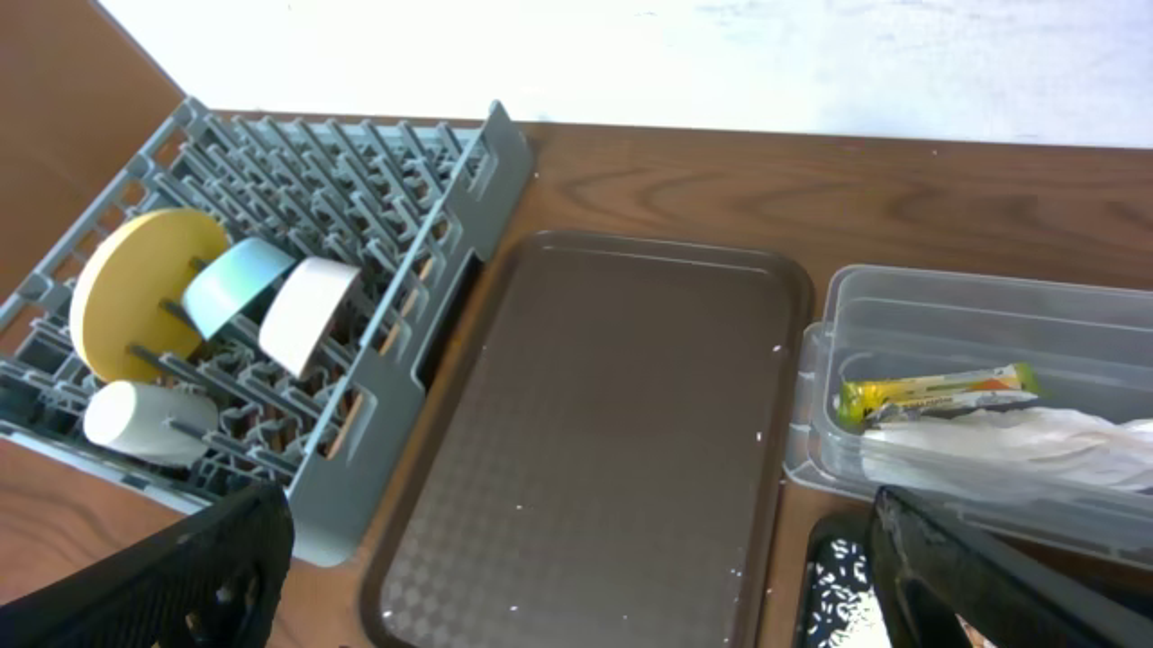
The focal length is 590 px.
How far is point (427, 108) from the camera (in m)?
0.780
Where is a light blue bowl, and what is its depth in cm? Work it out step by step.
Pixel: (245, 269)
Opposite edges: (191, 317), (273, 245)
Apparent size = sqrt((273 - 191)**2 + (317 - 245)**2) = 109 px
Physical size ~ 10.2 cm
Depth = focal length * physical size / apparent size = 590 * 10.2 / 109 = 55.2 cm
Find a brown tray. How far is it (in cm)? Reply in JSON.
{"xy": [582, 539], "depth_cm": 45.3}
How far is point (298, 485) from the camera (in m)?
0.434
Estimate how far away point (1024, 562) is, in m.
0.066
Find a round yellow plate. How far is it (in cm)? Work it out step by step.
Pixel: (137, 272)
Opposite edges: (120, 379), (168, 209)
Apparent size = sqrt((168 - 120)**2 + (379 - 209)**2) = 177 px
Physical size ~ 16.6 cm
Depth = focal length * physical size / apparent size = 590 * 16.6 / 177 = 55.3 cm
